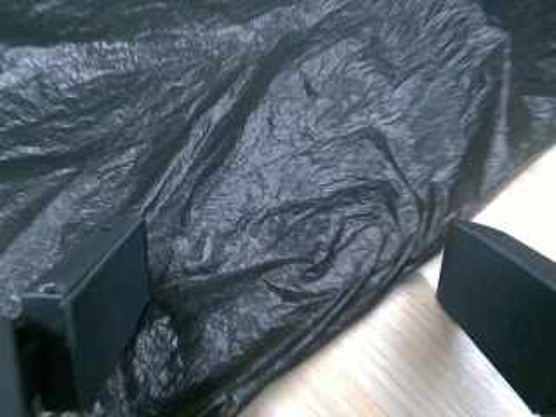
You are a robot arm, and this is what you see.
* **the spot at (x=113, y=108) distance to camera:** 13.3 centimeters
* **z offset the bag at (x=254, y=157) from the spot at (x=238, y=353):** 3.0 centimeters
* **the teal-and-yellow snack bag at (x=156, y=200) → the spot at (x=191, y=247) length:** teal-and-yellow snack bag not visible
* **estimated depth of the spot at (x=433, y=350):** 11.8 centimeters
